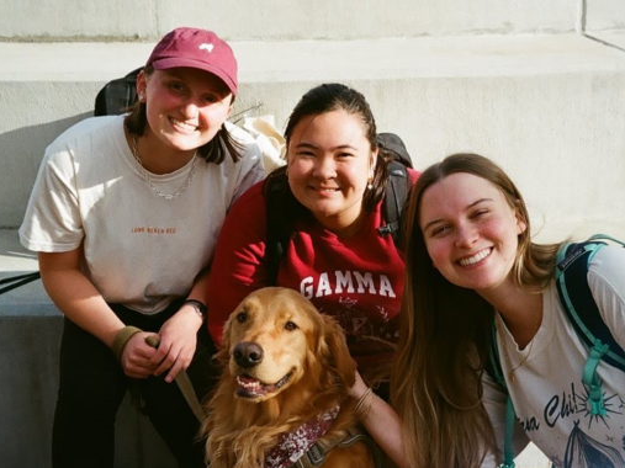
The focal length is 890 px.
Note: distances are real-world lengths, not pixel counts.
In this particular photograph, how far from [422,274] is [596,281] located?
0.54 meters

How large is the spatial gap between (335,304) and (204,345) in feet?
1.64

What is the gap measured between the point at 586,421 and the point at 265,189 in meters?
1.21

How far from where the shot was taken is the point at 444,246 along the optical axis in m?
2.37

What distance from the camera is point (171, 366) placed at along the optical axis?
9.47 feet

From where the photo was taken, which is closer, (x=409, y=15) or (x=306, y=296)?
(x=306, y=296)

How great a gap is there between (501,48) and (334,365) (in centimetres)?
260

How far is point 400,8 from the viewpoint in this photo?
4.86 metres

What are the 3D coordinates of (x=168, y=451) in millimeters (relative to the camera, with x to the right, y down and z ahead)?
(-579, 874, 3592)

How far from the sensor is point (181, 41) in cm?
275

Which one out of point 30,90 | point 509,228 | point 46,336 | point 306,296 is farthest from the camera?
point 30,90

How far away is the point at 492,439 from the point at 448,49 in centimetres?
258

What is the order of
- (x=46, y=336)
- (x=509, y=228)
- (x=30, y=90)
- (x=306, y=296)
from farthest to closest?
1. (x=30, y=90)
2. (x=46, y=336)
3. (x=306, y=296)
4. (x=509, y=228)

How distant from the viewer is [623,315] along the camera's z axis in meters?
2.11

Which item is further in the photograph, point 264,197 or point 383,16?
point 383,16

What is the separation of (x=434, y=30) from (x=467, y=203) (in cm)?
280

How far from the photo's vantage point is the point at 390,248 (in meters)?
2.84

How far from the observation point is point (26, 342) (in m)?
3.47

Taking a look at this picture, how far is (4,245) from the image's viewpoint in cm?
418

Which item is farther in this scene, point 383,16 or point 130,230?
point 383,16

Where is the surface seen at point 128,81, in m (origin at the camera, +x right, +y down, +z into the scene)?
(-0.77, -0.64, 3.77)

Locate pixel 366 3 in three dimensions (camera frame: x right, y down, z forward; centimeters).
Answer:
(30, -126, 484)

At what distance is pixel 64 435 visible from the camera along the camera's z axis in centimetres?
292
